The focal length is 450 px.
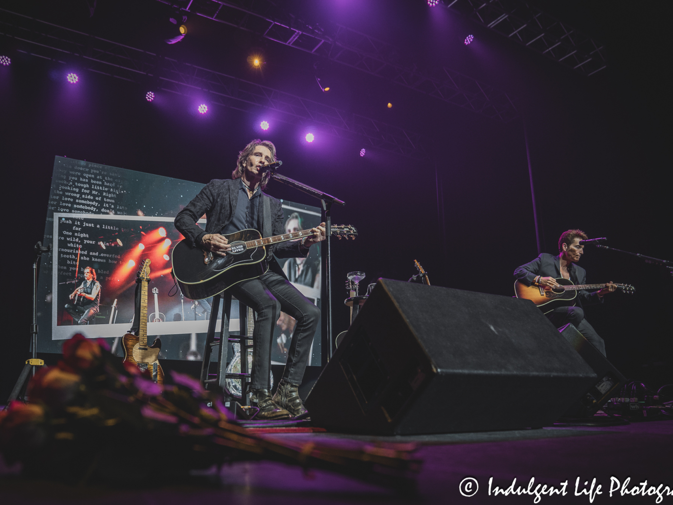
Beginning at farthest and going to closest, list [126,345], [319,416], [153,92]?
[153,92] > [126,345] > [319,416]

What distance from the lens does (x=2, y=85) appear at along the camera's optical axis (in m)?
6.23

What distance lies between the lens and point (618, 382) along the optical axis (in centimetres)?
318

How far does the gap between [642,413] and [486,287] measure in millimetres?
4640

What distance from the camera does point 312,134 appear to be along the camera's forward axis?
28.9 ft

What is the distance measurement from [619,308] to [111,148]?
7817 mm

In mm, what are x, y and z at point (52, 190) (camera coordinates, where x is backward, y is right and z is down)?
(-6130, -3860, -842)

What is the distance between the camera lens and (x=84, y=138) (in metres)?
6.65

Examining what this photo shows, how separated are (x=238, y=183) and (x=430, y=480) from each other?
9.47ft

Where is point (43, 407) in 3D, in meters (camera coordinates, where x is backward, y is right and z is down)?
(-0.80, -0.52, 0.27)

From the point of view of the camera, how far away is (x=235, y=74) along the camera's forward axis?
7.43m

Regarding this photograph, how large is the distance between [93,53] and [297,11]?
10.4 ft

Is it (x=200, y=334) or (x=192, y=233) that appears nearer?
(x=192, y=233)

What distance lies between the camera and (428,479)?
977 millimetres

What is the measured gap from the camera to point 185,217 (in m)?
3.20

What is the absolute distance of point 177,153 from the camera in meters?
7.40

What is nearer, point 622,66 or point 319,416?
point 319,416

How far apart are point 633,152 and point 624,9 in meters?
1.85

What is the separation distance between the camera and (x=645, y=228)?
6167 millimetres

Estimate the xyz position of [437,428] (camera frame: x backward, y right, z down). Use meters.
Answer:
(-1.88, 0.42, 0.73)

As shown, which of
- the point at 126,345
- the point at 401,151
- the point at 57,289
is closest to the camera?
the point at 126,345

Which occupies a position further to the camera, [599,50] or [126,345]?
[599,50]

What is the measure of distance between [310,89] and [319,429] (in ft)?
22.9
